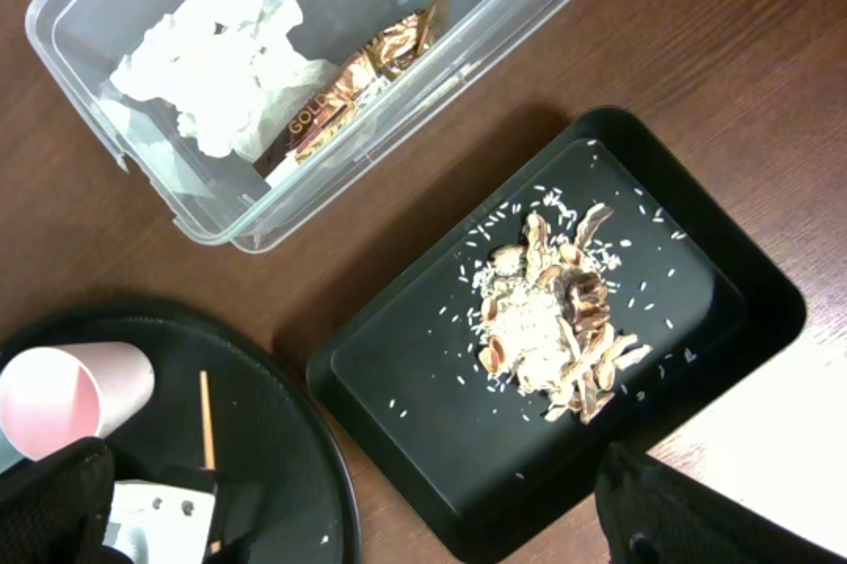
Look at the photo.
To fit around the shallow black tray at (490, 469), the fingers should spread 18.8 centimeters.
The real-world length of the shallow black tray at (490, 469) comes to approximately 27.7 centimeters.
